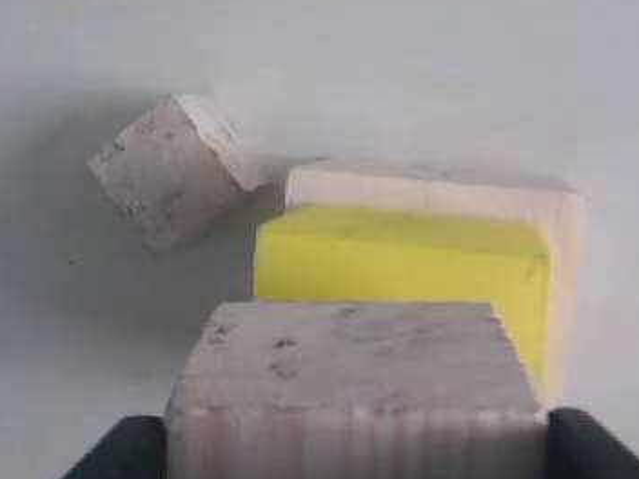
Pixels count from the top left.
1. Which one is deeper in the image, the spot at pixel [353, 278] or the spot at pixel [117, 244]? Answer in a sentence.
Depth comparison of the spot at pixel [117, 244] and the spot at pixel [353, 278]: the farther is the spot at pixel [117, 244].
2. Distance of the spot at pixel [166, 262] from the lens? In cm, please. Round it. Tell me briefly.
The spot at pixel [166, 262] sits 34 centimetres from the camera.
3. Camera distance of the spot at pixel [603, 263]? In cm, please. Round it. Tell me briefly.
The depth of the spot at pixel [603, 263] is 31 centimetres.
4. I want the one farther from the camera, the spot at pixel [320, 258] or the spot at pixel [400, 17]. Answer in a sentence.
Measured from the camera, the farther of the spot at pixel [320, 258] and the spot at pixel [400, 17] is the spot at pixel [400, 17].
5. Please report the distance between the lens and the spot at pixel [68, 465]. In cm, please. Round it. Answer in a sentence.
From where the picture was taken, the spot at pixel [68, 465] is about 37 centimetres away.
